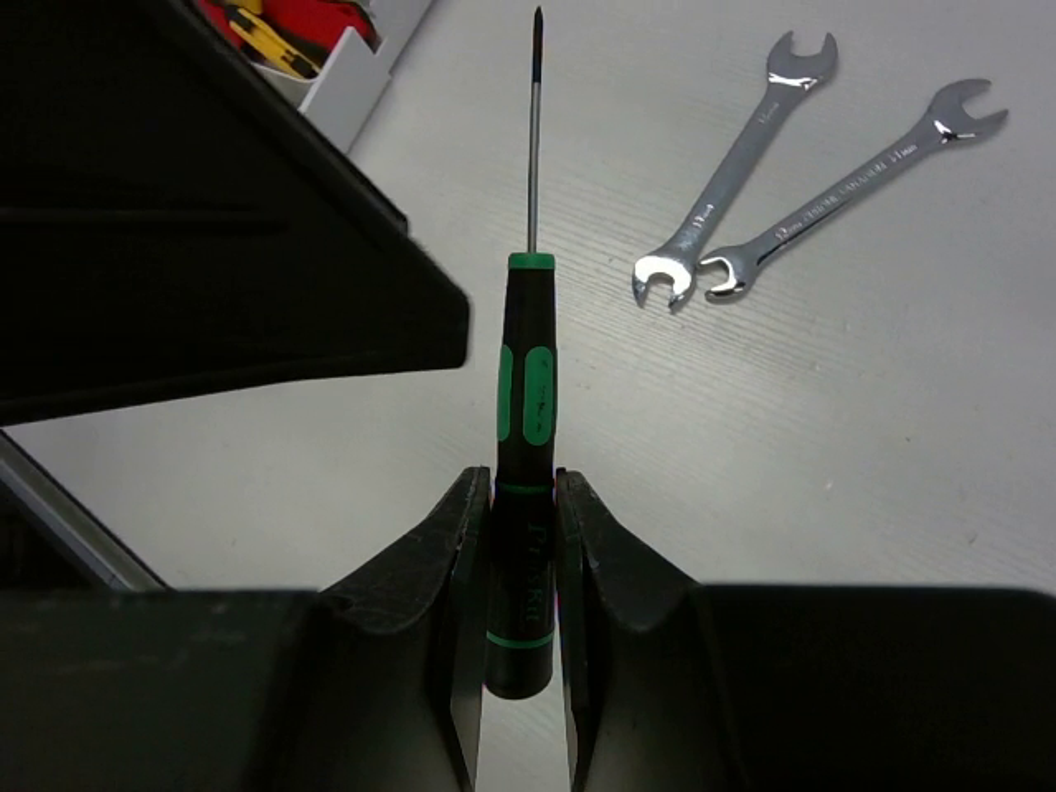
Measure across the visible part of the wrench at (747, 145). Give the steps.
True span ~ 12.9 cm
Endpoints: (663, 276), (805, 56)
Span in pixels = sqrt((805 - 663)**2 + (276 - 56)**2) = 262 px
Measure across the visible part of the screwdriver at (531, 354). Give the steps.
True span ~ 1.2 cm
Endpoints: (500, 353), (555, 355)
Span in pixels = sqrt((555 - 500)**2 + (355 - 353)**2) = 55 px
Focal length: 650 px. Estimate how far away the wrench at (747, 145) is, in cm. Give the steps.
Depth = focal length * true span / span in pixels = 650 * 12.9 / 262 = 32.0 cm
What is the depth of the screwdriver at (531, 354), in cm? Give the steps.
Depth = focal length * true span / span in pixels = 650 * 1.2 / 55 = 14.2 cm
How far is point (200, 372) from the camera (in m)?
0.092
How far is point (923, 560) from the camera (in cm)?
24.5
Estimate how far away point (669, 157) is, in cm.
32.3
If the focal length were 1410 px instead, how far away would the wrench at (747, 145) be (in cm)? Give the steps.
Depth = focal length * true span / span in pixels = 1410 * 12.9 / 262 = 69.4 cm
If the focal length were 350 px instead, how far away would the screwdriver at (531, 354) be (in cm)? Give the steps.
Depth = focal length * true span / span in pixels = 350 * 1.2 / 55 = 7.6 cm
